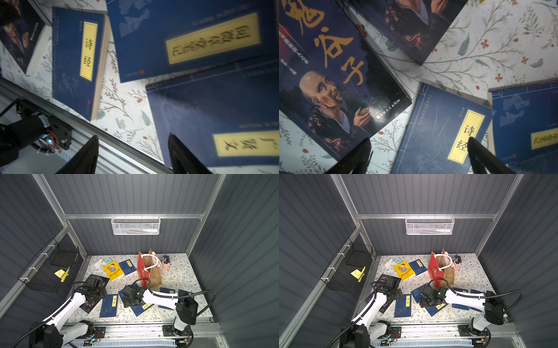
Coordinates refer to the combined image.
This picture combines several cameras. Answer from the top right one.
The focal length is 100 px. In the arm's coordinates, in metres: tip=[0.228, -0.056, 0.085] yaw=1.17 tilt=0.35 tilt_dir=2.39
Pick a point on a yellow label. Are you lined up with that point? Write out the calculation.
Yellow label: at (461, 135)
Spot straight below the gripper: (413, 113)
Error right in the image: about 0.084 m
Error up in the image: about -0.038 m
Image right, in the arm's axes = (cos(yaw), sin(yaw)) = (cos(1.17), sin(1.17)) = (0.390, 0.921)
Image up, in the arm's axes = (-sin(yaw), cos(yaw)) = (-0.921, 0.390)
Move = error right * image right + error up * image up = 0.084 * (0.390, 0.921) + (-0.038) * (-0.921, 0.390) = (0.068, 0.063) m
New position = tip + move = (0.228, -0.056) + (0.068, 0.063) = (0.296, 0.007) m
Length of the move = sqrt(0.068^2 + 0.063^2) = 0.093 m
Lined up (within 0.02 m)? 0.093 >= 0.02, so no
